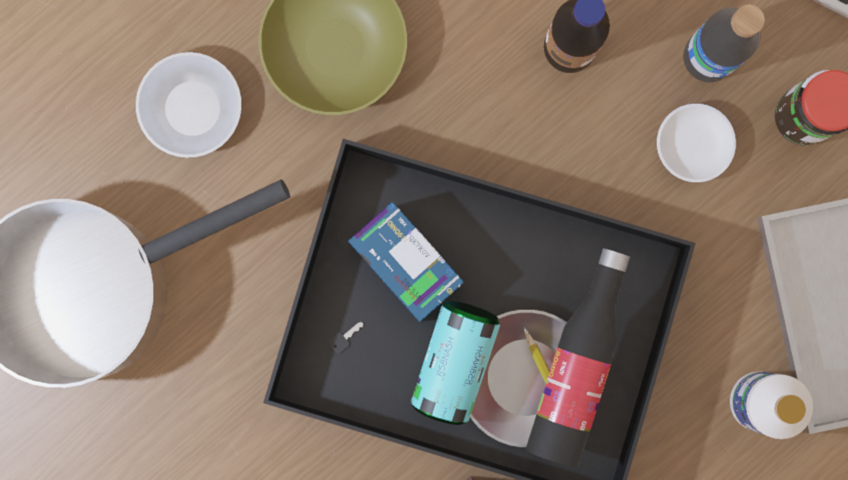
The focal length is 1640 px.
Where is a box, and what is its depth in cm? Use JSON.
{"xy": [406, 261], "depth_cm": 177.9}
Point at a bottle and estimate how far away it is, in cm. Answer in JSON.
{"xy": [723, 43], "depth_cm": 169.9}
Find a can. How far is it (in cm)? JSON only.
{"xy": [455, 362], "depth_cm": 175.5}
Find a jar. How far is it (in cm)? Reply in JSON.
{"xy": [814, 108], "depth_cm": 172.1}
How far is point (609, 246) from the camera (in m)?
1.853
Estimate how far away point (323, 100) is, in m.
1.847
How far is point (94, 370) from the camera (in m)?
1.847
